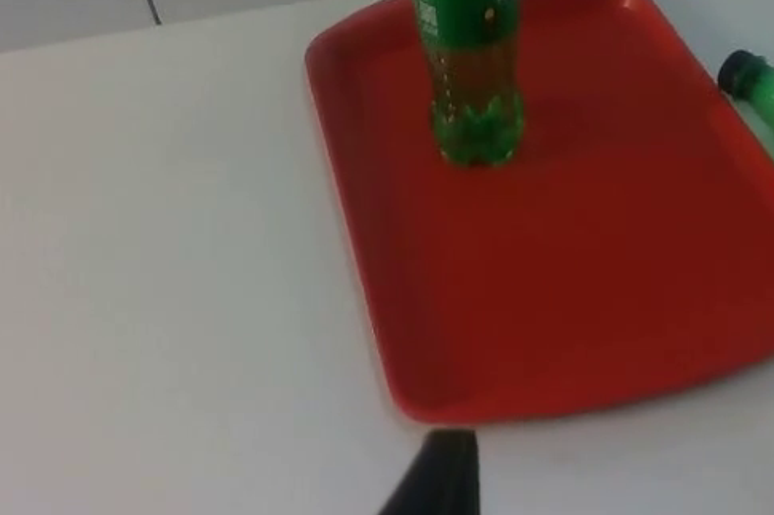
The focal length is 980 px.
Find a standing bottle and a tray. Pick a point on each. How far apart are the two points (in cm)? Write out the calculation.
Standing bottle: pixel (463, 3), depth ≈ 52.0 cm
Tray: pixel (626, 287), depth ≈ 53.7 cm
Difference across the image ≈ 17.6 cm
Depth difference = 53.7 - 52.0 = 1.7 cm
Distance = √(difference across the image² + depth difference²) = √(17.6² + 1.7²) = 17.7 cm
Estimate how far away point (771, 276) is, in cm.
53.8
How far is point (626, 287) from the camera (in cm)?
53.7
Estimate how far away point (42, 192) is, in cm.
61.5
